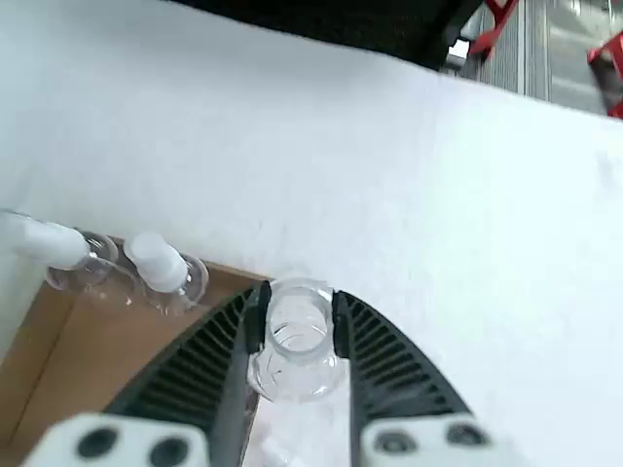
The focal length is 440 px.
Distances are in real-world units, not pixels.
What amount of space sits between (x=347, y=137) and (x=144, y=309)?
0.239m

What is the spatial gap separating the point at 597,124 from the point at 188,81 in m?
0.428

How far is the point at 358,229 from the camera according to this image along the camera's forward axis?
1.284ft

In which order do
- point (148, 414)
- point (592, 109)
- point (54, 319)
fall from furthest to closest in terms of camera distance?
point (592, 109)
point (54, 319)
point (148, 414)

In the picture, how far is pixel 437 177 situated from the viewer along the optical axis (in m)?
0.422

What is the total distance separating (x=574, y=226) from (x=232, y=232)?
321mm

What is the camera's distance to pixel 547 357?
1.208ft

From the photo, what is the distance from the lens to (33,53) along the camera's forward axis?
1.374 ft

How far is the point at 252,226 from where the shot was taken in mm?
380

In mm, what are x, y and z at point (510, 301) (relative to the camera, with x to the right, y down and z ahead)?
(166, 59, 383)

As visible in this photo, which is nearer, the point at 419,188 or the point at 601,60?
the point at 419,188

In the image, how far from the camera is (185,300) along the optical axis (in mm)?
306

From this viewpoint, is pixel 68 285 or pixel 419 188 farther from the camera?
pixel 419 188

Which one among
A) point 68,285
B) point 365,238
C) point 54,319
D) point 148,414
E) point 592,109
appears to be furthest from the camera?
point 592,109

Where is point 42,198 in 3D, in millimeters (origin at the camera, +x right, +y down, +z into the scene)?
(-230, -29, 365)

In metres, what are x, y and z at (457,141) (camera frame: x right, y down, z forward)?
(0.137, -0.093, 0.441)

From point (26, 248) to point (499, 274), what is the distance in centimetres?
35.1

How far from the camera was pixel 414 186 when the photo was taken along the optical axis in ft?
1.363

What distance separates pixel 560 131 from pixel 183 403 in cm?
48.7

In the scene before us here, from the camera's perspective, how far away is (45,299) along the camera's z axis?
0.304 meters

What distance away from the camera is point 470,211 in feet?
1.352

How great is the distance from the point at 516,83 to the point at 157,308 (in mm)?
1379

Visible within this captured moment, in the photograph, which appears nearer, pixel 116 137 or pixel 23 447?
pixel 23 447
